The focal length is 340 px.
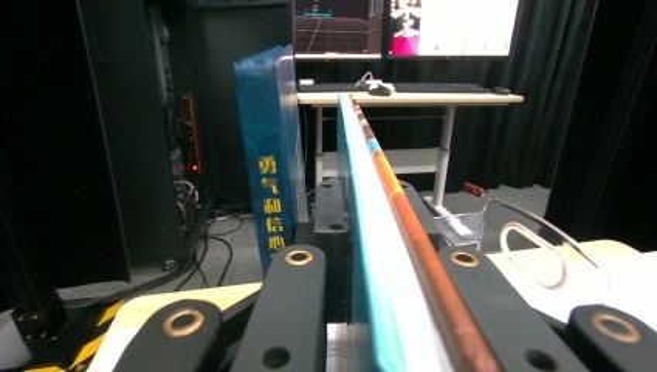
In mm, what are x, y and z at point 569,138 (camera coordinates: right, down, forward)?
(968, -193, 1345)

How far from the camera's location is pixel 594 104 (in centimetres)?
127.0

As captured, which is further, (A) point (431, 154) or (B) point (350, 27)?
(A) point (431, 154)

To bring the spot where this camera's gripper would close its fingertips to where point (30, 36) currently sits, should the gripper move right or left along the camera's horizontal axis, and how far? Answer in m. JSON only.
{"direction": "left", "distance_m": 0.841}

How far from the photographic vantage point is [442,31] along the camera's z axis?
1.687m

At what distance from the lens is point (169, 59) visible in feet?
5.521

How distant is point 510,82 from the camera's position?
217.3cm

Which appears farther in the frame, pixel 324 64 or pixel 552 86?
pixel 552 86

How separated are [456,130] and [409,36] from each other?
76.7 cm

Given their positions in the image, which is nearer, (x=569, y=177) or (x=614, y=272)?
(x=614, y=272)

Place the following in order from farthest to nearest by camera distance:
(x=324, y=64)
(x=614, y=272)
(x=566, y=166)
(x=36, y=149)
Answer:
1. (x=324, y=64)
2. (x=566, y=166)
3. (x=36, y=149)
4. (x=614, y=272)

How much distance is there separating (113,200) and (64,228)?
0.191 metres

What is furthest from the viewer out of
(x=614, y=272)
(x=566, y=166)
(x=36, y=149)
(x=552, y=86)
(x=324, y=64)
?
(x=552, y=86)

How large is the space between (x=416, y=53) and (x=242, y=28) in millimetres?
861

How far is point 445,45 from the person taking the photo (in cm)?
171.5

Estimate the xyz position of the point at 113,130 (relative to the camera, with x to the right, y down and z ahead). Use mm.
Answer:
(-813, -210, 1260)

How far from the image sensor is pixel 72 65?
3.184 ft

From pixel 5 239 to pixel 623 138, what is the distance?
2.070 meters

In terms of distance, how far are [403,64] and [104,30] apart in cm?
137.6

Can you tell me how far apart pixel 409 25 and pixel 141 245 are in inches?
63.64

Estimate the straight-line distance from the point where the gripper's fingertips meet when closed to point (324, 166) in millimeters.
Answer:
1770

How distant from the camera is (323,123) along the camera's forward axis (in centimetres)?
179.1

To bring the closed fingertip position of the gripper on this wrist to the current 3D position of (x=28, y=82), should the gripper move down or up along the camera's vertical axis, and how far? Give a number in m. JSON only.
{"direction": "up", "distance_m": 0.307}

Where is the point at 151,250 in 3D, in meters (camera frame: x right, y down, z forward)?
(-0.779, 0.278, 1.462)

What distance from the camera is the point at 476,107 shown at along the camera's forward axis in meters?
2.164

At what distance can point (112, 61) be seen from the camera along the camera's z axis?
1181 millimetres

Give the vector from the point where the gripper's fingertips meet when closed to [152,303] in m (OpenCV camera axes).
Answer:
(-0.235, 0.141, 0.313)
